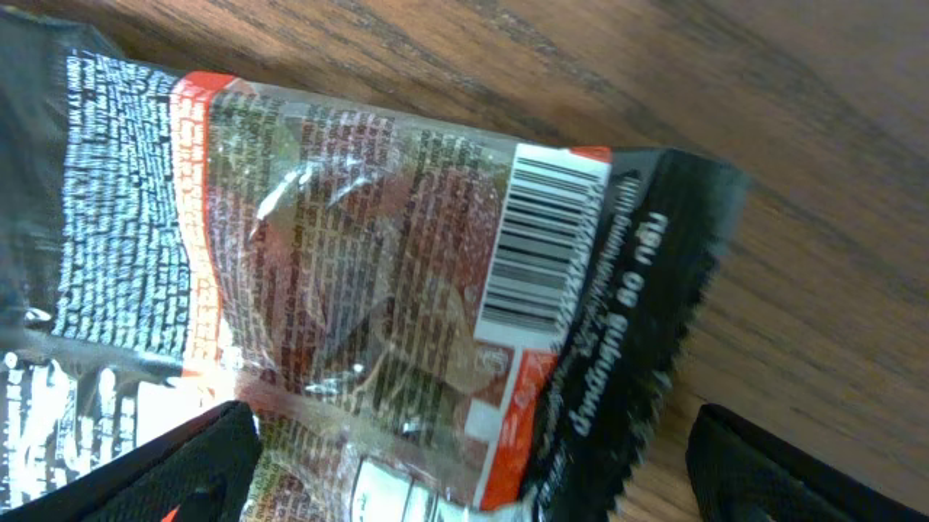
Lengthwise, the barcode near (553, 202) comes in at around 32 millimeters.
